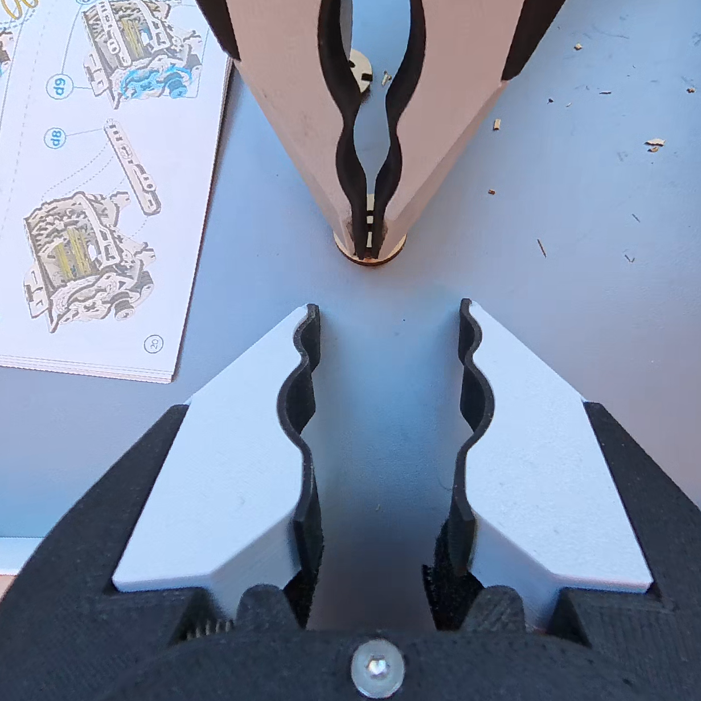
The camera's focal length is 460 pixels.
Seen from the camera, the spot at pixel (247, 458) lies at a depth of 8.4 centimeters.
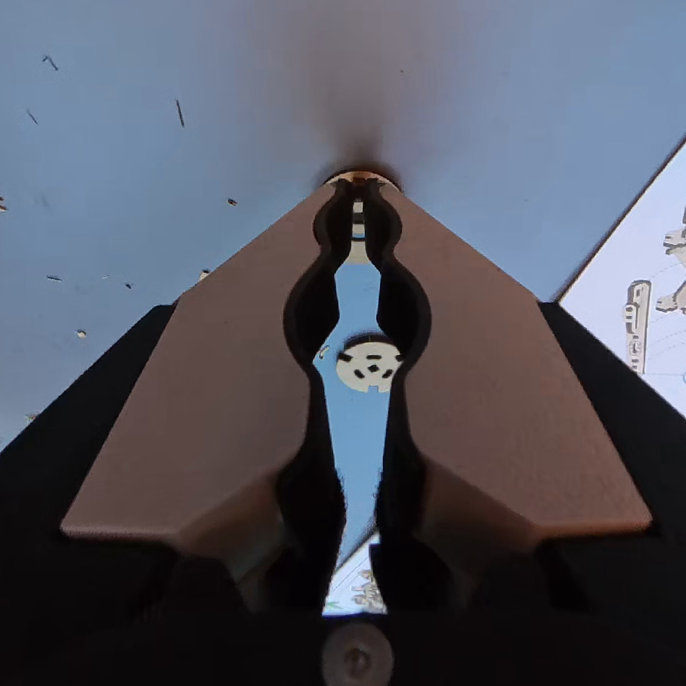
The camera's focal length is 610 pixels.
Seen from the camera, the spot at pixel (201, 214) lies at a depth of 16.5 centimeters.
